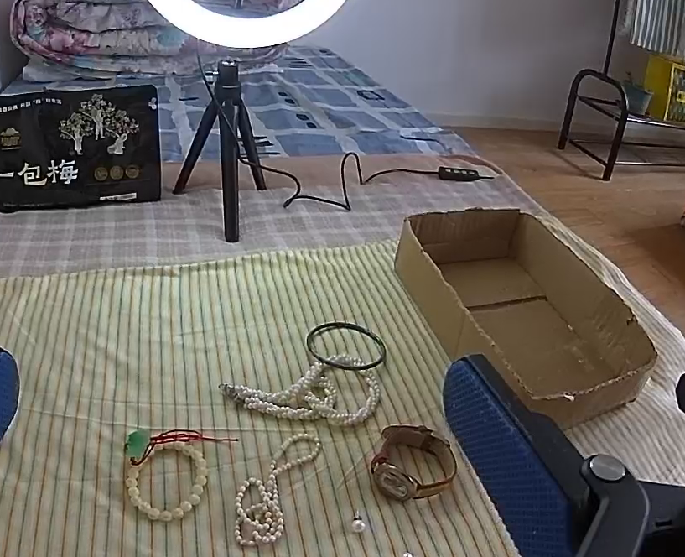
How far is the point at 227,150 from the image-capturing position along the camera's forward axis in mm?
567

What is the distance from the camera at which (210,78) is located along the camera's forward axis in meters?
1.210

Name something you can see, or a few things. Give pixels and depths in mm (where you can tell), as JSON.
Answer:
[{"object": "dark green bangle", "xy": [347, 347]}, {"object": "open cardboard box", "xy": [601, 392], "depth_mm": 365}, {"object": "brown-strapped watch", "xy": [412, 463], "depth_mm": 366}, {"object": "smaller pearl strand", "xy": [266, 497]}, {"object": "cream bead bracelet", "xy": [165, 484]}, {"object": "heaped pearl necklace", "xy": [308, 400]}]

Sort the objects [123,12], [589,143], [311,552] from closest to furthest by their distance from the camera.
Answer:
[311,552] → [123,12] → [589,143]

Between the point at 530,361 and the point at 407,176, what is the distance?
0.403m

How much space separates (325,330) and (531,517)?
0.397 metres

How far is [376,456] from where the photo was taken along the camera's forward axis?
0.346 m

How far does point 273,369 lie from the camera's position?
420 mm

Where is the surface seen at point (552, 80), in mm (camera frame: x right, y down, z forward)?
(1030, -869, 2164)

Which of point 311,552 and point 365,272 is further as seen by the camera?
point 365,272

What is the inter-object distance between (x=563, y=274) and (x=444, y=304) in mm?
173

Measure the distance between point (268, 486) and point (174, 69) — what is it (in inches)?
45.26

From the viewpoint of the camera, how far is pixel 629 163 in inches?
81.37

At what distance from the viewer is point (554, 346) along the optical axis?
484 millimetres

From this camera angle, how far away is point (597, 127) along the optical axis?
7.499 ft

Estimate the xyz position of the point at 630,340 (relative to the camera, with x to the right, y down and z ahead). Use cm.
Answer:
(28.0, 6.7, 44.1)

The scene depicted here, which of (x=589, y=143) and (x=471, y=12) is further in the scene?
(x=589, y=143)

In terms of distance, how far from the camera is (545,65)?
2.107 meters
